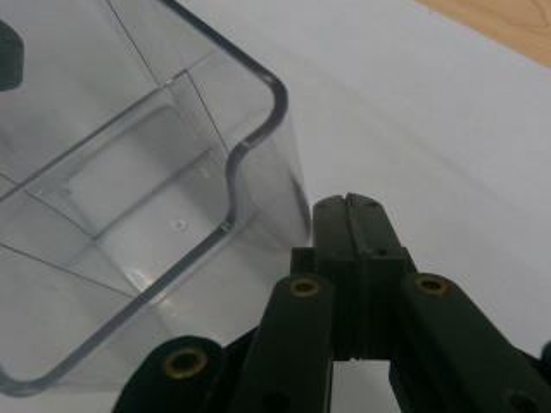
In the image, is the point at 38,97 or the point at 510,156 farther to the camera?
the point at 38,97

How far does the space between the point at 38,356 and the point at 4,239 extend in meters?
0.066

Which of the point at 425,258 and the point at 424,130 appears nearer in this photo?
the point at 425,258

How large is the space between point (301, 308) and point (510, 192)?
0.124m

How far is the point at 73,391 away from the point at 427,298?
124 millimetres

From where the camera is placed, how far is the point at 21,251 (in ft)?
0.581

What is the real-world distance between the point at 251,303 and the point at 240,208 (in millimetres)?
41

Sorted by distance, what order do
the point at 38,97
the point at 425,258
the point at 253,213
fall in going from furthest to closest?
the point at 38,97
the point at 253,213
the point at 425,258

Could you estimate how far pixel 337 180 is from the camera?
162 millimetres

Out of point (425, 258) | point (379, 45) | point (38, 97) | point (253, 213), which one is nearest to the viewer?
point (425, 258)

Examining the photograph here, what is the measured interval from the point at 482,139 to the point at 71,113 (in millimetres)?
207

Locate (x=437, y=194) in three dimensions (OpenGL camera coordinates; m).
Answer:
(0.068, 0.005, -0.150)

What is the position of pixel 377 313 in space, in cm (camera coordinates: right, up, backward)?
(2.1, -2.2, -7.5)

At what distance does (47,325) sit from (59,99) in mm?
124

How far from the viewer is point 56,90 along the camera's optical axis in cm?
21.8

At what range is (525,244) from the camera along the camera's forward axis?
0.135 m

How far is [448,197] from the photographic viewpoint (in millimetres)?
149

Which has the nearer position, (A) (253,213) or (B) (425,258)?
(B) (425,258)

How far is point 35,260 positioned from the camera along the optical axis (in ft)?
0.572

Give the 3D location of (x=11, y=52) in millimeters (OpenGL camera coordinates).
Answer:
(-87, 51, -133)

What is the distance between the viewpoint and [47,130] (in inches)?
8.13

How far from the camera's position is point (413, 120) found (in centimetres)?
16.9

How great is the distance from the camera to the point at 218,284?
0.484 ft
